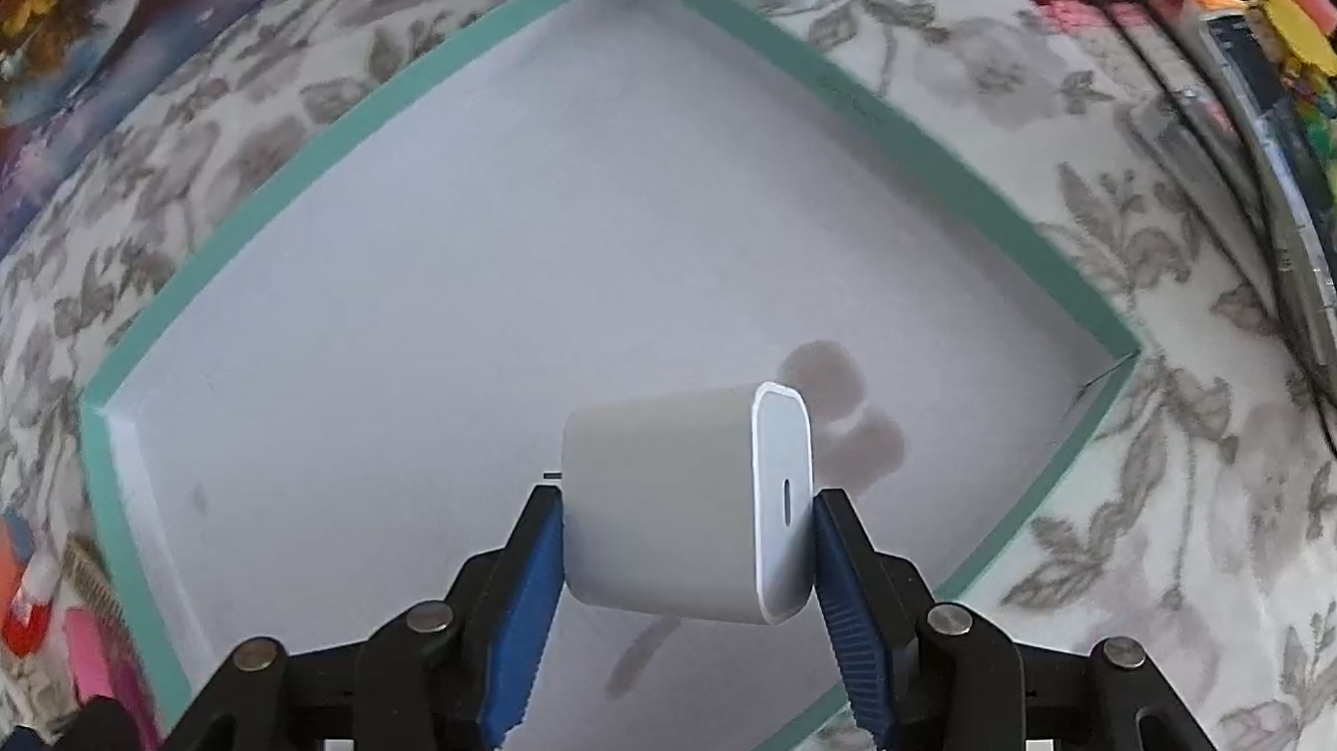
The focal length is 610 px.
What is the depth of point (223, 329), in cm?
19.1
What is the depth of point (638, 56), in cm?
21.5
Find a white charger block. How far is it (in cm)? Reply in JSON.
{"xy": [689, 494], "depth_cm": 9.9}
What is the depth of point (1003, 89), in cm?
20.3
